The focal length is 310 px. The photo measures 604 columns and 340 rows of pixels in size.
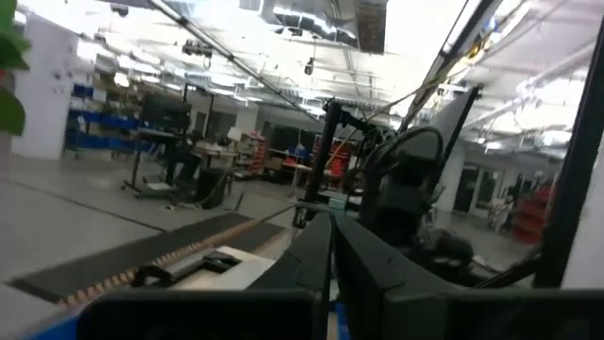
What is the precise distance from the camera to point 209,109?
17.294 ft

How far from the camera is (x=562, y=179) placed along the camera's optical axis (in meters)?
0.58

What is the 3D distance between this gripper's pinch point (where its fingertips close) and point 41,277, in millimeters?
2691

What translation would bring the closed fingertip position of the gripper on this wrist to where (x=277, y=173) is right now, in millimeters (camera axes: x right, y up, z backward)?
(-491, 20, -5476)

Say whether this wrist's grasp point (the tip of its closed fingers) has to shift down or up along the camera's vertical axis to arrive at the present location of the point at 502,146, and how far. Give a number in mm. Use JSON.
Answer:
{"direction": "up", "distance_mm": 408}

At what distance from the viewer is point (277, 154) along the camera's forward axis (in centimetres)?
554.7

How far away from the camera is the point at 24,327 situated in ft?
5.26

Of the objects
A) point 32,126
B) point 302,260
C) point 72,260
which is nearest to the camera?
point 302,260

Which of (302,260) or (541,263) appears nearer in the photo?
(302,260)

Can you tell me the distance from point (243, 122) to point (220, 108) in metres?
0.45

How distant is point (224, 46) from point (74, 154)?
113.77 inches

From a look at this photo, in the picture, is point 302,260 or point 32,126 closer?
point 302,260

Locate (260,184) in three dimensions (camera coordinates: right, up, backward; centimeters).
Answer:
(-80.7, -21.0, -570.0)

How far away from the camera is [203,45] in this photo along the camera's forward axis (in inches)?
198.89

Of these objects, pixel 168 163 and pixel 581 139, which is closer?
pixel 581 139

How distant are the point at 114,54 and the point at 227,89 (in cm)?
179.5

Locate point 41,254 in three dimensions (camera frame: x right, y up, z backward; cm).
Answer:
(-197.5, -61.1, -227.9)

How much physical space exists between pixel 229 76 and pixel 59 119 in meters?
2.58

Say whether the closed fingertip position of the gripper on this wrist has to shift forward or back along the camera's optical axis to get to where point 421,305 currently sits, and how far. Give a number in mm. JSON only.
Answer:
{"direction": "back", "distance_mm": 65}

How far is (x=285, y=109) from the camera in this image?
216.08 inches

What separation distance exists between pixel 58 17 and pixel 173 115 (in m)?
1.96

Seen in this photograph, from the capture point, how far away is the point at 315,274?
6.4 centimetres

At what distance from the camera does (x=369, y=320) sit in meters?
0.07

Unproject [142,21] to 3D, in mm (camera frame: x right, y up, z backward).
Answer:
(-2521, 2360, -4706)

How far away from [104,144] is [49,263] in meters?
3.19

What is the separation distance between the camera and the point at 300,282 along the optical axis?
0.197ft

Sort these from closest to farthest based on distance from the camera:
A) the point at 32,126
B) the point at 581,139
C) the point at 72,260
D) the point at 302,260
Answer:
the point at 302,260 → the point at 581,139 → the point at 72,260 → the point at 32,126
